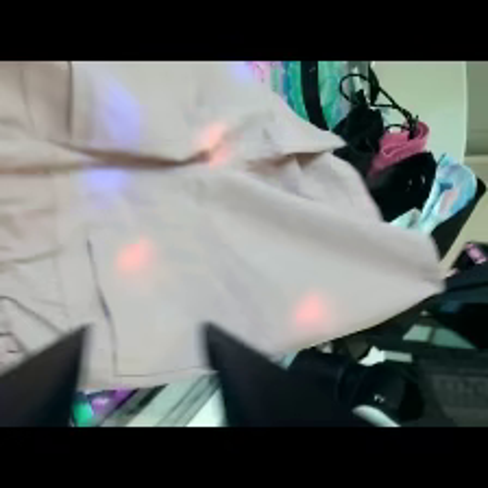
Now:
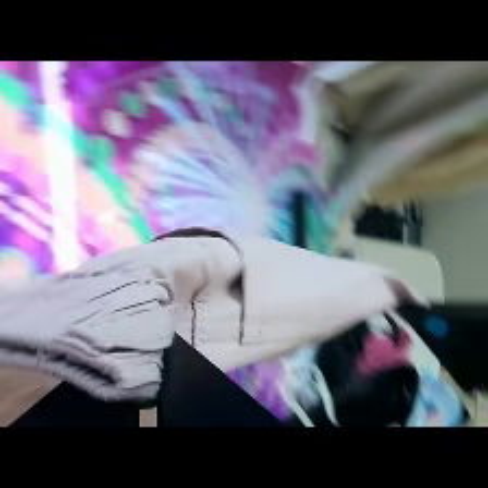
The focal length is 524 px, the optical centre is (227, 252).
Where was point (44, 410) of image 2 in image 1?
on the gripper
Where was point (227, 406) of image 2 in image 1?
on the gripper
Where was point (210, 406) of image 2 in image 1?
on the gripper
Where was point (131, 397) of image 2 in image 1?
on the gripper
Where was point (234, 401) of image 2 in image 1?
on the gripper
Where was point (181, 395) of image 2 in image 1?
on the gripper
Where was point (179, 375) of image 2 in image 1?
on the gripper
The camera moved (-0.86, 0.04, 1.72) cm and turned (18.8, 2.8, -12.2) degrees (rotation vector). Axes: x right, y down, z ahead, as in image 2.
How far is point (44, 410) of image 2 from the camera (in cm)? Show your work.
In image 1: it moves with the camera, so can't triangulate
Depth ≈ 10.3 cm
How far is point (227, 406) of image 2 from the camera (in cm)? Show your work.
In image 1: it moves with the camera, so can't triangulate
Depth ≈ 10.7 cm
